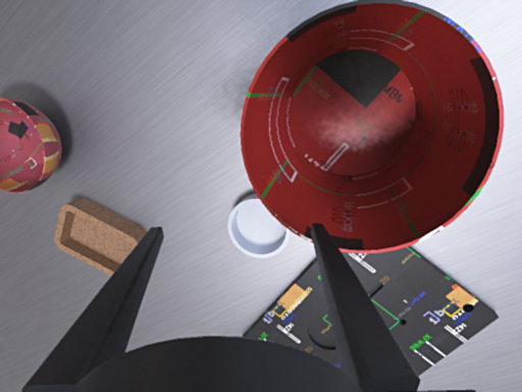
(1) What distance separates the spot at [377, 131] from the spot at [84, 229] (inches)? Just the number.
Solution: 13.0
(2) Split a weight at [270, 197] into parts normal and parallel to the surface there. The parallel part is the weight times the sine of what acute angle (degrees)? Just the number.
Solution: 89
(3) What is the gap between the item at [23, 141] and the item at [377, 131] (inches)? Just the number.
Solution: 8.8
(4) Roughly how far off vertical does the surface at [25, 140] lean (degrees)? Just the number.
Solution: 90
